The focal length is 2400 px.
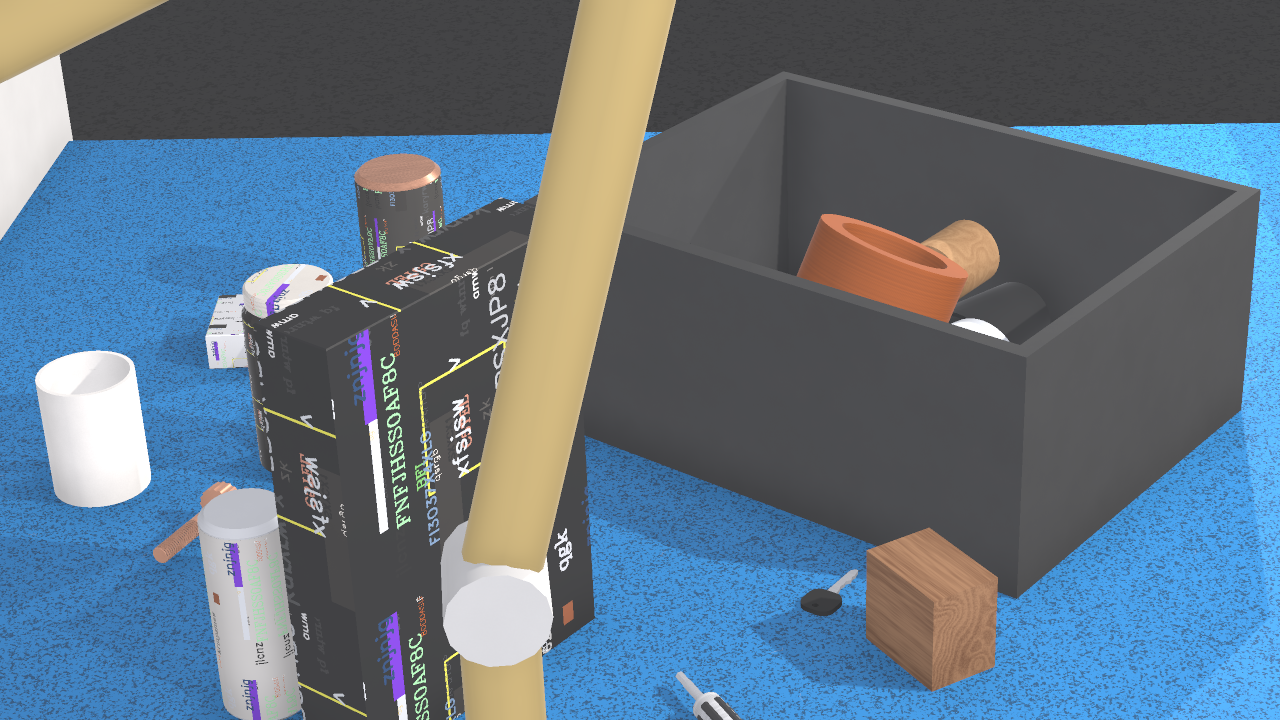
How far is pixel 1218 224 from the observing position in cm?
158.3

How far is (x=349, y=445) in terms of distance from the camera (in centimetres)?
126.9

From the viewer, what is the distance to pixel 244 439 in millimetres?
1717

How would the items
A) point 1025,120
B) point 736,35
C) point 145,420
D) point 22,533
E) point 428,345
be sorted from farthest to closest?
point 736,35 → point 1025,120 → point 145,420 → point 22,533 → point 428,345

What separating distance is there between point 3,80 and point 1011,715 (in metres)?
0.673

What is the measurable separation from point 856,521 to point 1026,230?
0.305 metres

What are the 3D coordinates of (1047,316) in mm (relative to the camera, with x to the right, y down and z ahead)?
(294, -31, 1735)

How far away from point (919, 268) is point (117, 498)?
0.567 m

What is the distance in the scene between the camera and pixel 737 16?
4977mm

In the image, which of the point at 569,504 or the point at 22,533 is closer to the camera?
the point at 569,504

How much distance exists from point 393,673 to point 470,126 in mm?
3208

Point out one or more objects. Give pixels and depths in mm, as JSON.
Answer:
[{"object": "key", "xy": [826, 598], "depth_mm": 1501}]

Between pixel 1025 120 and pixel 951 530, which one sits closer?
pixel 951 530

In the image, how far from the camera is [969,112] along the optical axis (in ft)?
14.636

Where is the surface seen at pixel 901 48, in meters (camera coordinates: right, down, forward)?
(0.520, -0.619, 4.773)

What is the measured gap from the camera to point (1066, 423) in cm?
148.6

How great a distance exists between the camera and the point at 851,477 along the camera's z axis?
1550 mm

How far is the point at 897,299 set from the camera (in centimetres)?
156.4
